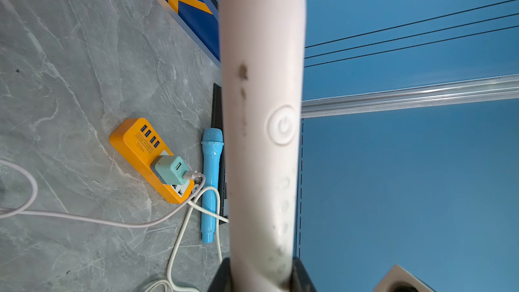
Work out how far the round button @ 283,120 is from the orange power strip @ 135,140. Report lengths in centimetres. roughly 31.6 centimetres
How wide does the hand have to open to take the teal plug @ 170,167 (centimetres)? roughly 5.1 centimetres
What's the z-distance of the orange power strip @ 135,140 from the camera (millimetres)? roughly 312 millimetres
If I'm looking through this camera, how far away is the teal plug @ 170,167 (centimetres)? roughly 31.5 centimetres
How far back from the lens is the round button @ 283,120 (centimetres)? roughly 5.9 centimetres
